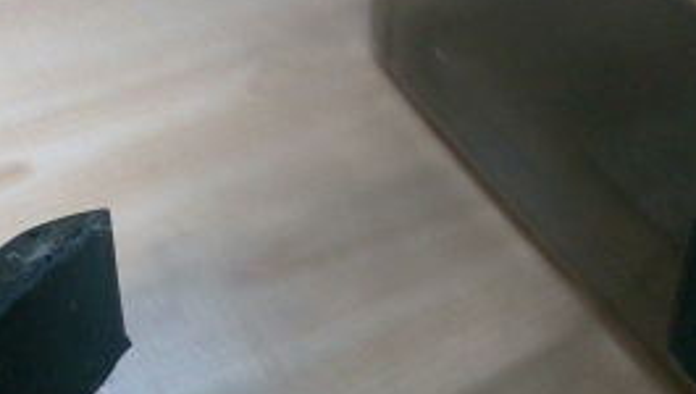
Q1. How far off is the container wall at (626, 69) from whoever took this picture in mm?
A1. 100

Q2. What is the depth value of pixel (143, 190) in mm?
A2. 147

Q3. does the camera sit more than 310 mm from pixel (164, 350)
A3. nope

